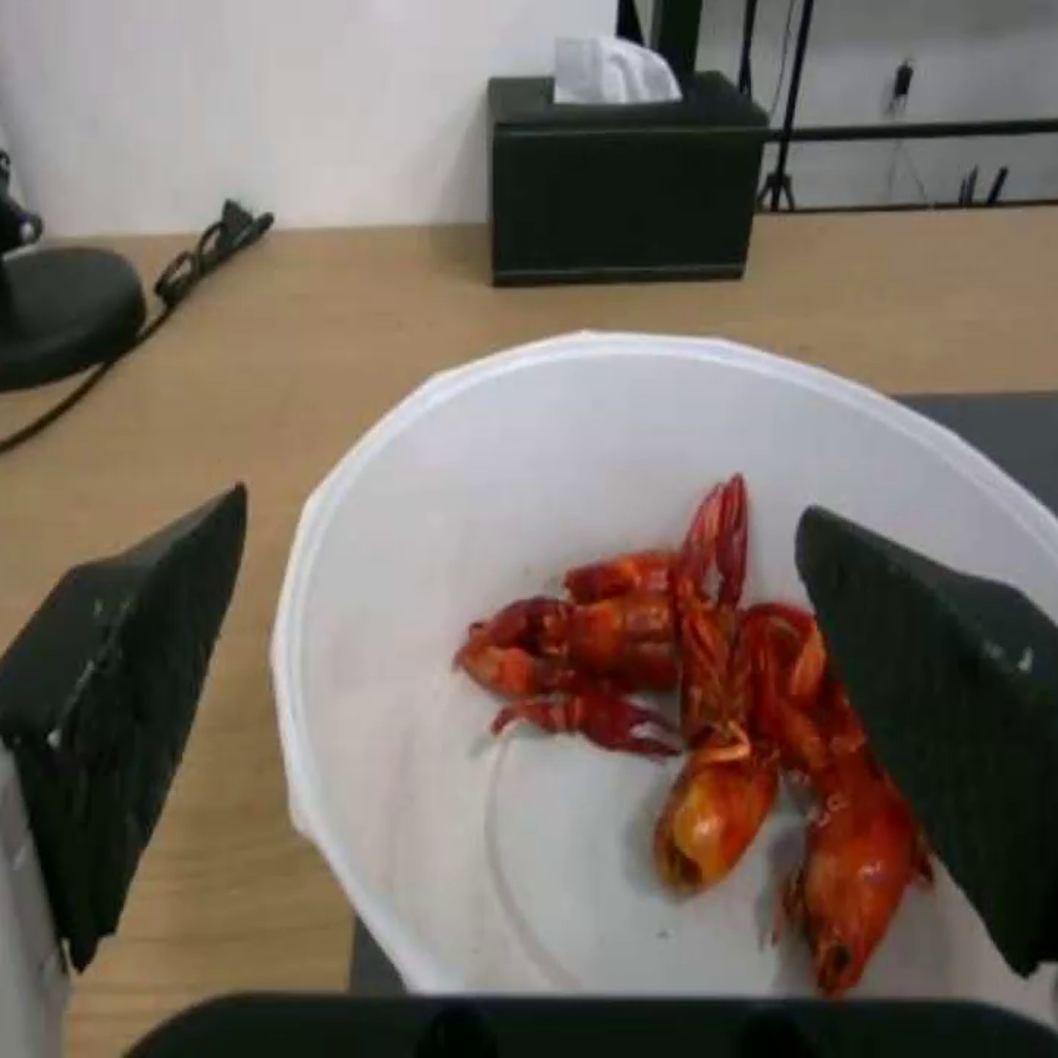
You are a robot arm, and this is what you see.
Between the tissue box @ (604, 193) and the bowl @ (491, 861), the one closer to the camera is the bowl.
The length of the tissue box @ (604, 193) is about 20.2 cm.
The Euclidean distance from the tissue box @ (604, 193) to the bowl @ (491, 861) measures 41.1 cm.
